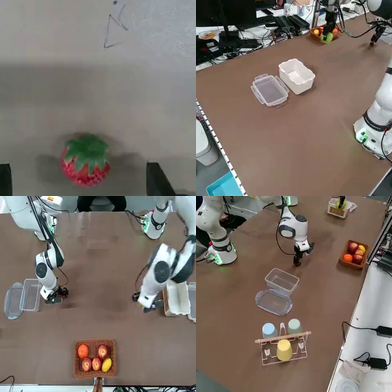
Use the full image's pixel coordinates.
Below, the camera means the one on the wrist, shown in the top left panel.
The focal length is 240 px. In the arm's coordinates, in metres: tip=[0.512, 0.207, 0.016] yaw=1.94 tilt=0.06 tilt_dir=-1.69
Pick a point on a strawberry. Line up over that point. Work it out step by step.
Strawberry: at (85, 159)
Where the gripper would land: (80, 165)
Gap right in the picture ≈ 0.003 m
Gap up in the picture ≈ 0.006 m
Picture right, in the arm's axes = (cos(yaw), sin(yaw)) = (cos(1.94), sin(1.94)) = (-0.361, 0.933)
Picture up, in the arm's axes = (-sin(yaw), cos(yaw)) = (-0.933, -0.361)
Move = gap right × picture right + gap up × picture up = 0.003 × (-0.361, 0.933) + 0.006 × (-0.933, -0.361) = (-0.007, 0.001) m
Target = tip + move = (0.512, 0.207) + (-0.007, 0.001) = (0.505, 0.208) m
Length of the move = √((-0.007)² + 0.001²) = 0.007 m
Lined up before the move (within 0.02 m)? 0.007 < 0.02, so yes
